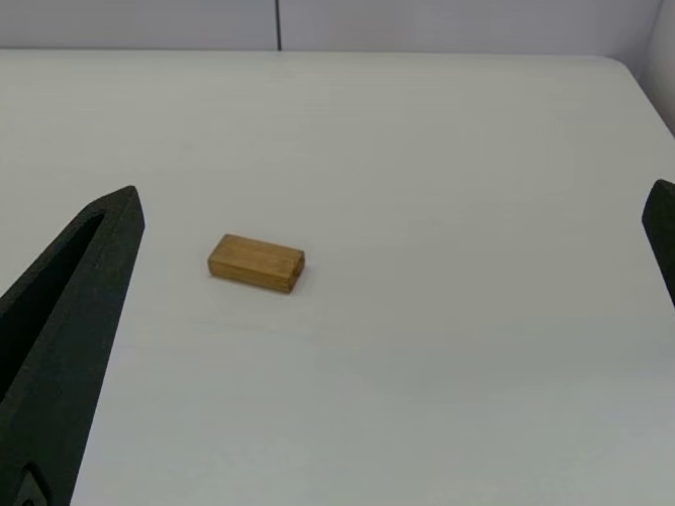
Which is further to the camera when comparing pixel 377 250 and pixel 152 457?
pixel 377 250

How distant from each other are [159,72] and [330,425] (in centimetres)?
44.7

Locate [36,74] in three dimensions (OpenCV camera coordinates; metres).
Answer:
(-0.300, -0.178, 0.639)

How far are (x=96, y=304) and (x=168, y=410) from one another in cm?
25.2

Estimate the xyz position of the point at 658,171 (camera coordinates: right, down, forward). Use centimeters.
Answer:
(25.0, -6.4, 50.8)

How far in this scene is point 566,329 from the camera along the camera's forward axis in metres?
0.380

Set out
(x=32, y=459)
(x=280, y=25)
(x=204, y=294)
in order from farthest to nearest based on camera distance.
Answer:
(x=280, y=25), (x=204, y=294), (x=32, y=459)

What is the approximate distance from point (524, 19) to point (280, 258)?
402 millimetres

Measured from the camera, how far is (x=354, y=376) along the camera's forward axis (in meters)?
0.355

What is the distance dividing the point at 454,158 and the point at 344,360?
227 millimetres

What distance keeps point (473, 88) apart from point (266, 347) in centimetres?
36.6

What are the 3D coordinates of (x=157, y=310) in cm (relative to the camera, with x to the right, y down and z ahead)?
(-10.8, 3.4, 39.1)

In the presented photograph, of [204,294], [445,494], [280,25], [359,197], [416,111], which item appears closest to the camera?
[445,494]

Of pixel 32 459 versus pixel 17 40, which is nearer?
pixel 32 459

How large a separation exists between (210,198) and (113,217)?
1.221 ft

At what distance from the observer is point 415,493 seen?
11.92 inches

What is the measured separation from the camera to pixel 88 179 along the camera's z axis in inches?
19.52

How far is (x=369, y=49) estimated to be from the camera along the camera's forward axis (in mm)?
672

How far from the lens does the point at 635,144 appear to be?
53.6 centimetres

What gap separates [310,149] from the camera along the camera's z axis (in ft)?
1.736

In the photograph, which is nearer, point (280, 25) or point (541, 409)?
point (541, 409)

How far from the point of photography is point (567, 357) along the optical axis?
1.198 feet

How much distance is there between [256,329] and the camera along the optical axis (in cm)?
38.0
